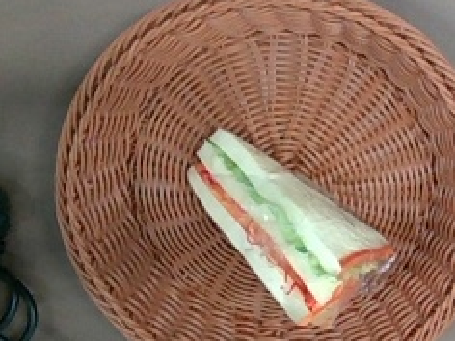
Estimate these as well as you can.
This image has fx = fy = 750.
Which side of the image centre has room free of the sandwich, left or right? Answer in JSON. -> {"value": "left"}
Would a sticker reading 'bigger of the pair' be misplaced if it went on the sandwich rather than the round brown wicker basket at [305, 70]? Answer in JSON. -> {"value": "yes"}
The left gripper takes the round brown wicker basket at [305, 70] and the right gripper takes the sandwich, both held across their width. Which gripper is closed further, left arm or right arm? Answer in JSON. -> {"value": "right arm"}
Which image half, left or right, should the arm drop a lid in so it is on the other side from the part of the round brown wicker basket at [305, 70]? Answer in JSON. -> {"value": "left"}
